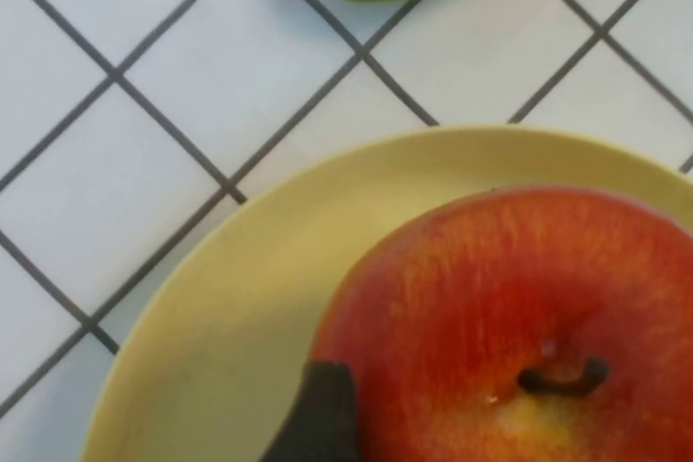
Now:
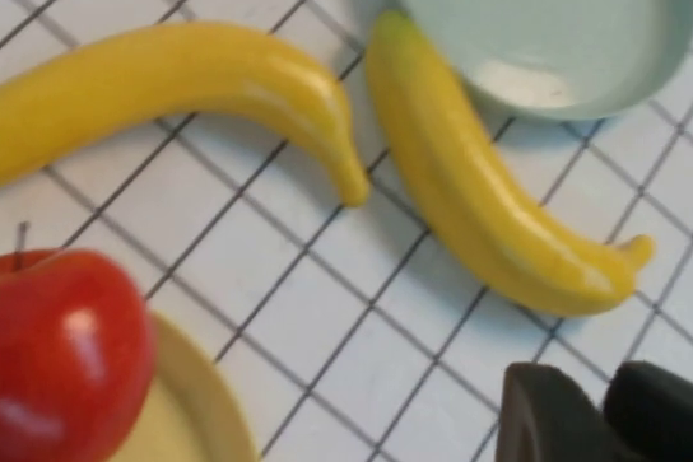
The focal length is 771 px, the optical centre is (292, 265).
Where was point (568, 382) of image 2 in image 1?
on the gripper
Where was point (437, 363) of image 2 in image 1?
out of view
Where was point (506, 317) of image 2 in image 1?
out of view
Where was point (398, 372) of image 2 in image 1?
out of view
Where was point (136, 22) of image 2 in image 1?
out of view
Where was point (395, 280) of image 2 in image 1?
out of view
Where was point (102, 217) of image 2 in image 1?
[608, 37]
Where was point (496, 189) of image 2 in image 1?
out of view
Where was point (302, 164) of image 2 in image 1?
out of view
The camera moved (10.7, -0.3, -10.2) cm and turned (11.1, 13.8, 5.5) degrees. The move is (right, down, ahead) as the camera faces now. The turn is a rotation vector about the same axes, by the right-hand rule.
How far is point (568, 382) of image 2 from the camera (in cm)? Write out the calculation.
In image 1: it moves with the camera, so can't triangulate
Depth by eye ≈ 10.2 cm
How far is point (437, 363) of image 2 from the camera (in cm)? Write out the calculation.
In image 1: out of view, so can't triangulate
Depth by eye ≈ 35.3 cm
